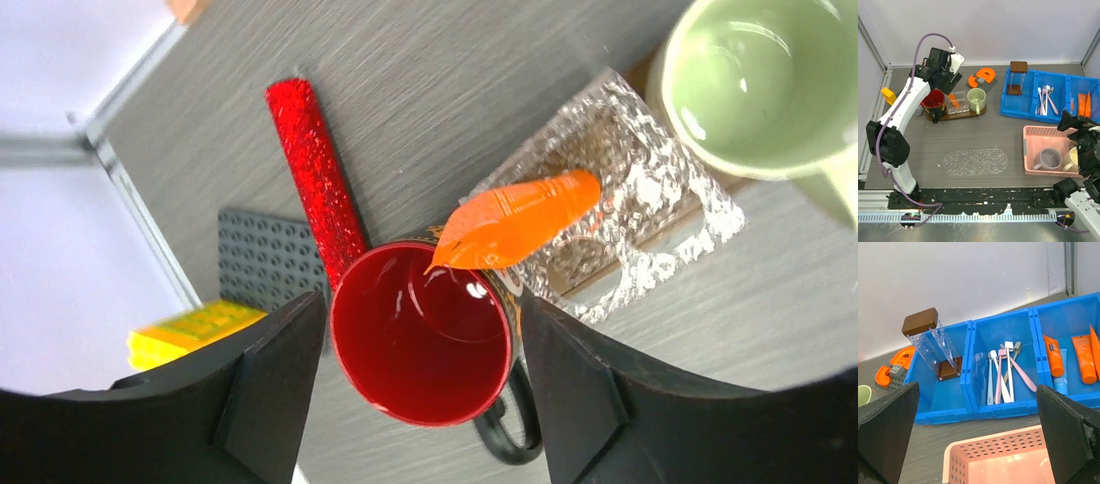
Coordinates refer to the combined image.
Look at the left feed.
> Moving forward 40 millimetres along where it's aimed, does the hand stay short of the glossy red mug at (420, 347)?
Yes.
